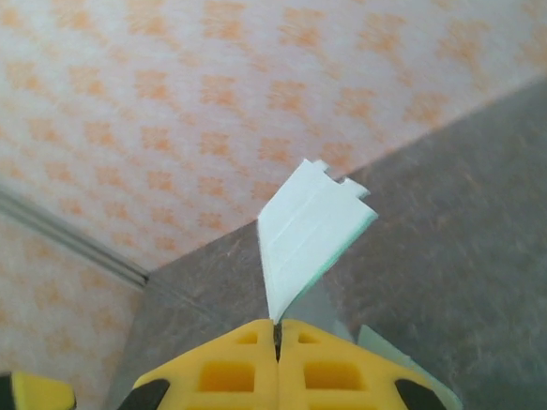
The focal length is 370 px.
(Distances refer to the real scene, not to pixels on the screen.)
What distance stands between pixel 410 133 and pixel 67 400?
48.9 centimetres

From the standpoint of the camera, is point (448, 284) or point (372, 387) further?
point (448, 284)

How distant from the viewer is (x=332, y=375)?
72 millimetres

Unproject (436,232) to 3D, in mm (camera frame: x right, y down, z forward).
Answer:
(184, 30, 408)

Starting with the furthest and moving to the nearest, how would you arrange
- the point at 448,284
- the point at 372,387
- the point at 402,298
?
the point at 402,298, the point at 448,284, the point at 372,387

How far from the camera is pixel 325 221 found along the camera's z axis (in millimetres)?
110

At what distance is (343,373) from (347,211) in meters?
0.045

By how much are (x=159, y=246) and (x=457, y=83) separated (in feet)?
2.082

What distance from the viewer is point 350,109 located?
50.4cm

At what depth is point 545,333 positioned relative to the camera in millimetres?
288

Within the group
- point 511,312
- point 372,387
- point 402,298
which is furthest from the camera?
point 402,298

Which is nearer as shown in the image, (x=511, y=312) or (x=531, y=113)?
(x=511, y=312)

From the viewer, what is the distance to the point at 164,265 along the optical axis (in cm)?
81.8

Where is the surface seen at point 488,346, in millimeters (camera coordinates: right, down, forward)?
(184, 122, 310)

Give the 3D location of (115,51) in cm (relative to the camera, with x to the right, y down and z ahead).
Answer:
(-20.7, -20.2, 48.0)

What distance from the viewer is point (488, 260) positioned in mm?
351

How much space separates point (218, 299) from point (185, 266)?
0.557 feet

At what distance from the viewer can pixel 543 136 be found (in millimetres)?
389

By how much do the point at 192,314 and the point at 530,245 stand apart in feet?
1.654

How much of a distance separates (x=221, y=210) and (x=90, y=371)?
1.360ft

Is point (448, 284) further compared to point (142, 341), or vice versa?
point (142, 341)

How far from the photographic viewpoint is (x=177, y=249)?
79.4 cm

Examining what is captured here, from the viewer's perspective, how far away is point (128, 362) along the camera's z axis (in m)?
0.679
